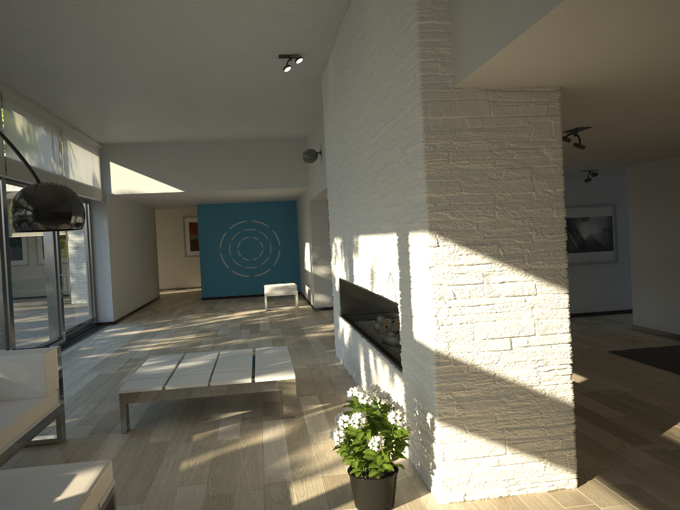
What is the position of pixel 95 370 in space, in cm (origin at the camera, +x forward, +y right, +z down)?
(627, -260, 131)

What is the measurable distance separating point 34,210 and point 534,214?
219 centimetres

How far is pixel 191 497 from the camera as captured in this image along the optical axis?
299 cm

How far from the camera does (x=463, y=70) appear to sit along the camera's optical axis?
2615 mm

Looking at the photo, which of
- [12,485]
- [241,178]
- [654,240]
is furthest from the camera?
[241,178]

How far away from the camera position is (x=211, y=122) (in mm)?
8588

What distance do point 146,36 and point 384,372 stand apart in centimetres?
341

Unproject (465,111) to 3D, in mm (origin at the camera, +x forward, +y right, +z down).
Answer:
(2768, 592, -640)

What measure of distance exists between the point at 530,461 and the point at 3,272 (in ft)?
18.0

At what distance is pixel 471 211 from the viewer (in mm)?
2780

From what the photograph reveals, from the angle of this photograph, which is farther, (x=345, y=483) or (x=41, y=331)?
(x=41, y=331)

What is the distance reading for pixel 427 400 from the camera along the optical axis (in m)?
2.89

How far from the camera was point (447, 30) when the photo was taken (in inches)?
108

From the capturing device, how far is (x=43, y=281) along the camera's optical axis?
7.42 m

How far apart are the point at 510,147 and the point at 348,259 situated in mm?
2561

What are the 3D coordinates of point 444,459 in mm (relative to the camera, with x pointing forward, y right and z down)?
(2778, 493, 1002)

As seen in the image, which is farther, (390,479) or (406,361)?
(406,361)

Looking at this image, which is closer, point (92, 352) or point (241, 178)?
point (92, 352)

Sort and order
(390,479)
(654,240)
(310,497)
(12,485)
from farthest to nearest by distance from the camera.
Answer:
(654,240)
(310,497)
(390,479)
(12,485)

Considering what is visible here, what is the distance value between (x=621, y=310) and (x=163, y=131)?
7230mm

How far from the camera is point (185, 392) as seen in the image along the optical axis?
413 cm

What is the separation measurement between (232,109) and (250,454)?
5324 millimetres

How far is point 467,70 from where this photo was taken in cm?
257
